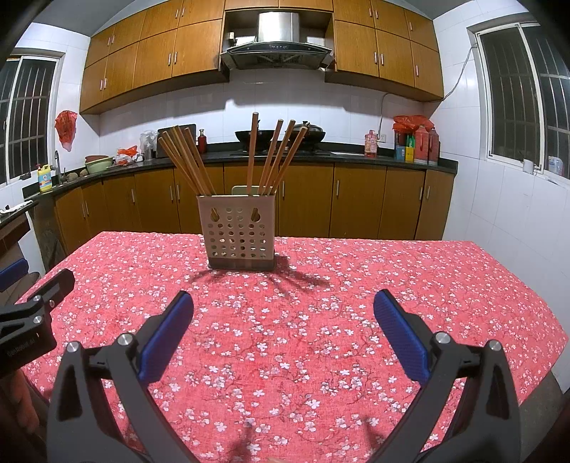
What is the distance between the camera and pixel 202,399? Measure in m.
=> Its depth is about 0.16m.
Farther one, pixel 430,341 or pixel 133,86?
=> My answer is pixel 133,86.
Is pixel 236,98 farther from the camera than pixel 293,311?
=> Yep
